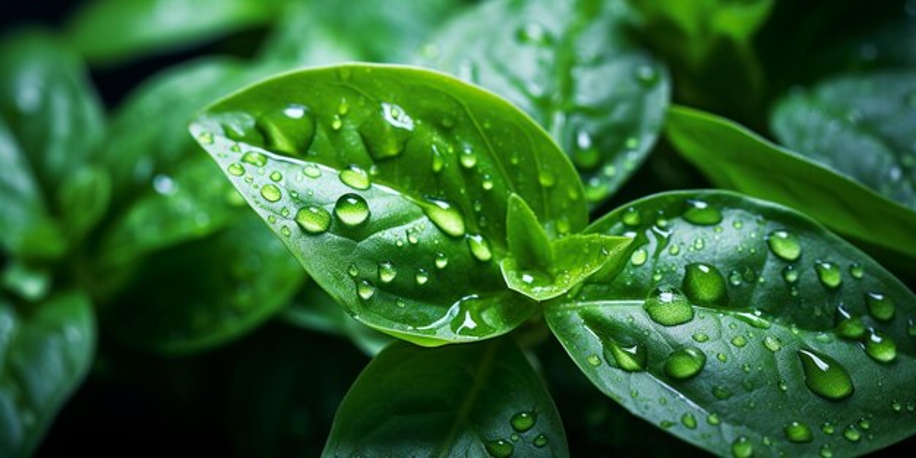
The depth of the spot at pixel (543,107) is 16.0 cm.
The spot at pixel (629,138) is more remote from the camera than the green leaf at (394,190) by 2.3 cm.
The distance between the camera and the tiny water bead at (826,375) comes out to 13.3 cm.
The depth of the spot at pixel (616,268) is 14.0 cm.
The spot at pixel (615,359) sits 13.4 cm from the camera.
